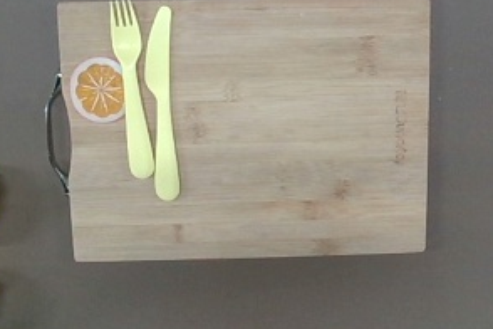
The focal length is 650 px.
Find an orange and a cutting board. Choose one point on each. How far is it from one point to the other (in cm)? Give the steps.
Orange: at (98, 94), depth: about 57.0 cm
Cutting board: at (299, 94), depth: about 58.2 cm
Gap in the image plane: about 17.7 cm
Depth gap = 58.2 - 57.0 = 1.2 cm
Straight-line distance = sqrt(gap in the image plane^2 + depth gap^2) = sqrt(17.7^2 + 1.2^2) = 17.7 cm
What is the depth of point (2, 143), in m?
0.591
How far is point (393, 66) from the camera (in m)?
0.583
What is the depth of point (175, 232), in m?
0.596
